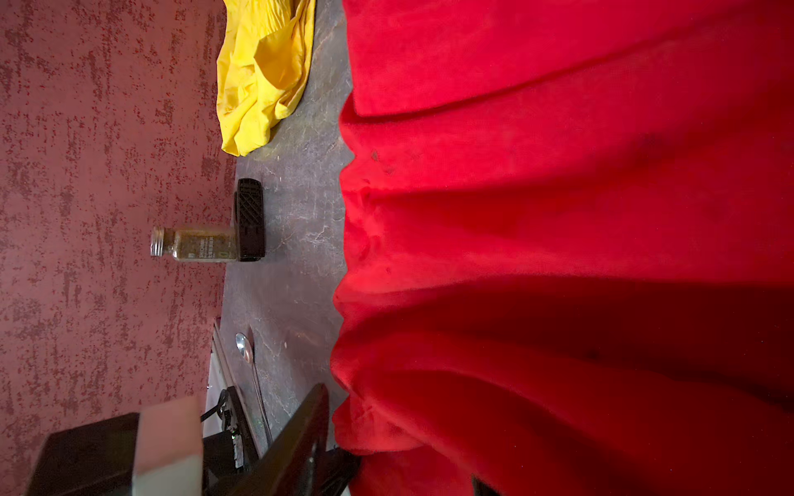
**Question:** Considering only the vertical axis of the image, is the yellow shorts located at [257, 77] down or up from the spoon located at [245, 345]? Format: JSON
**Answer:** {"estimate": "up"}

**Question:** Holding the yellow shorts located at [257, 77] in place, would the gripper need a rightward shift to come in line with it? Format: JSON
**Answer:** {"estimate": false}

**Question:** Judging by the picture, is the spoon located at [245, 345] right of the gripper or left of it? Format: JSON
**Answer:** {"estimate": "left"}

